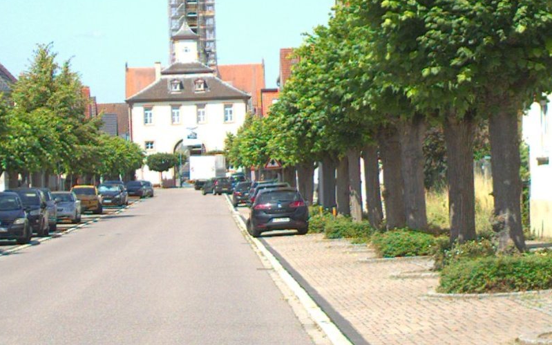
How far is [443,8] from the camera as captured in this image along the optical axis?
93.2 ft

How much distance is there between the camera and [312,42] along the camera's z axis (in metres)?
53.0

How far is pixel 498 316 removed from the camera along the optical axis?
78.7 feet

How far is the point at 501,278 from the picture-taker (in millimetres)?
28734

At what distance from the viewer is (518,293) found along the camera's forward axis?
2769cm

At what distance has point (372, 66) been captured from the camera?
35.9 meters

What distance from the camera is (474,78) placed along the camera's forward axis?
29.1 m

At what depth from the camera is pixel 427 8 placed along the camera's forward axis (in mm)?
28317
